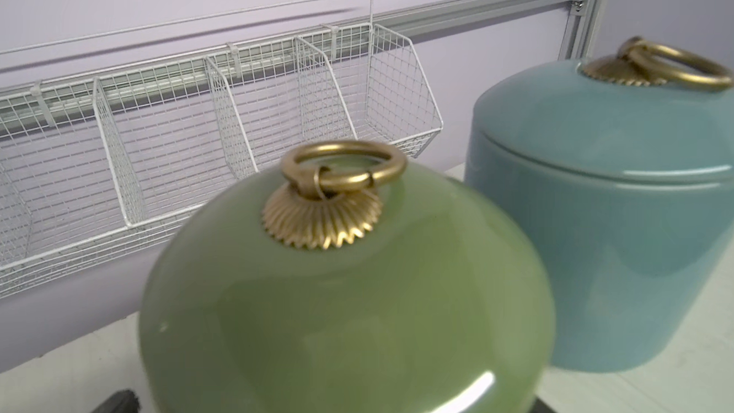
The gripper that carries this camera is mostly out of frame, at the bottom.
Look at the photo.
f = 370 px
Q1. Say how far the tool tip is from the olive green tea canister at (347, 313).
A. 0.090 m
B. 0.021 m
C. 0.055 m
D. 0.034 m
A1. C

